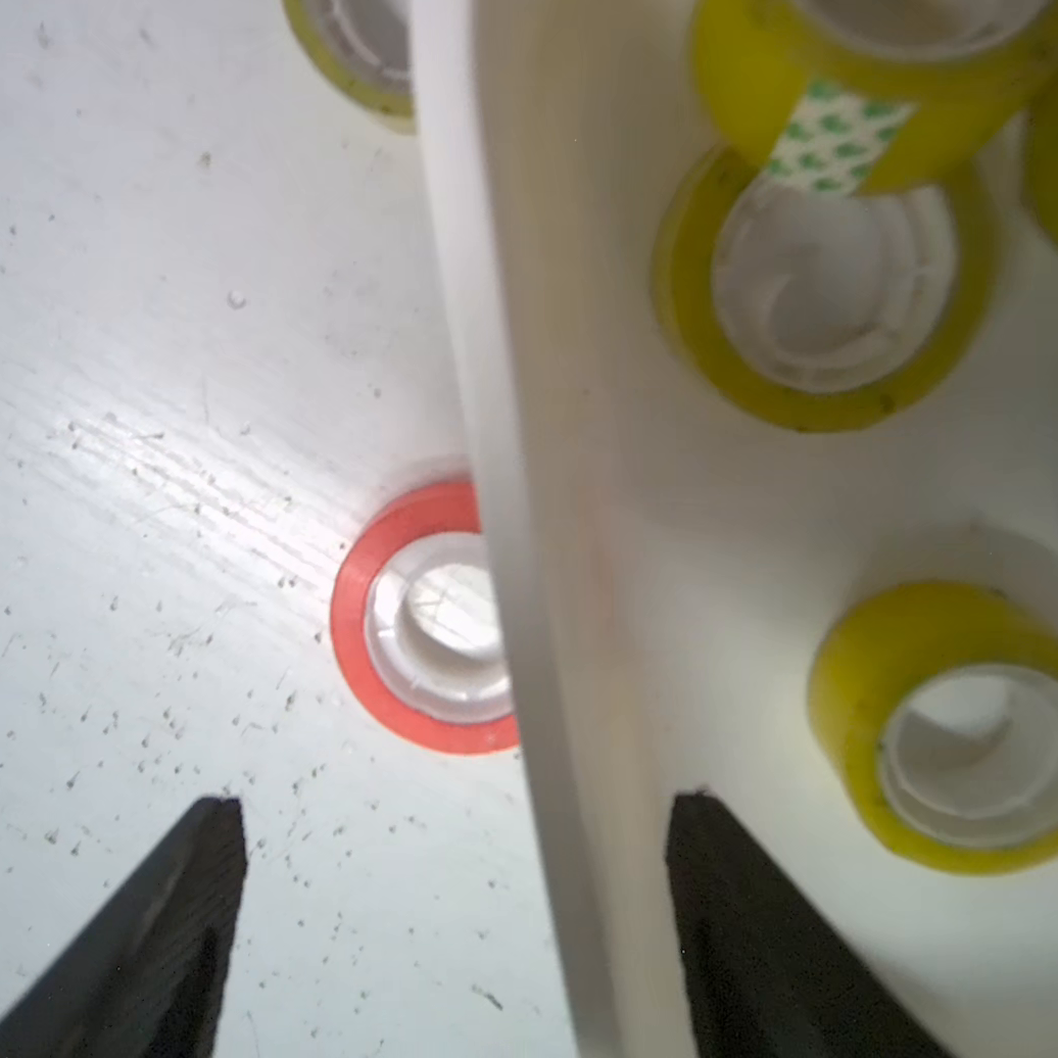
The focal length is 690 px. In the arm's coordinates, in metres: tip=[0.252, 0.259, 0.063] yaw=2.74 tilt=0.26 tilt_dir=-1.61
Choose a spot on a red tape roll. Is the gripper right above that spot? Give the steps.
Red tape roll: at (437, 511)
Where the gripper would land: (477, 633)
Gap right in the picture: about -0.008 m
Gap up in the picture: about 0.026 m
Picture right, in the arm's axes = (cos(yaw), sin(yaw)) = (cos(2.74), sin(2.74)) = (-0.920, 0.391)
Picture up, in the arm's axes = (-sin(yaw), cos(yaw)) = (-0.391, -0.920)
Move = gap right * picture right + gap up * picture up = -0.008 * (-0.920, 0.391) + 0.026 * (-0.391, -0.920) = (-0.003, -0.027) m
New position = tip + move = (0.252, 0.259) + (-0.003, -0.027) = (0.249, 0.232) m
Distance to move = sqrt((-0.003)^2 + (-0.027)^2) = 0.027 m
Lined up (within 0.02 m)? 0.027 >= 0.02, so no
